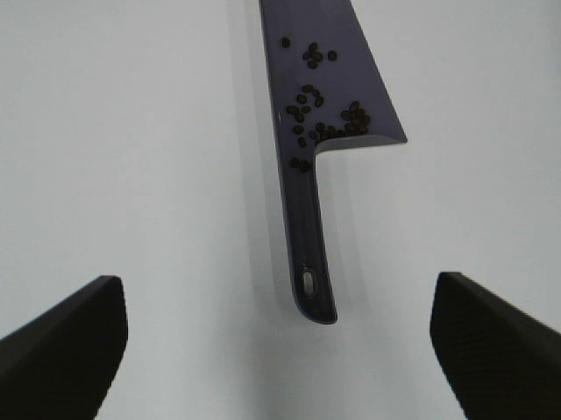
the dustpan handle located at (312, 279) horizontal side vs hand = right
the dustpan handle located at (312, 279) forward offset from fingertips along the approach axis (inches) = 7.2
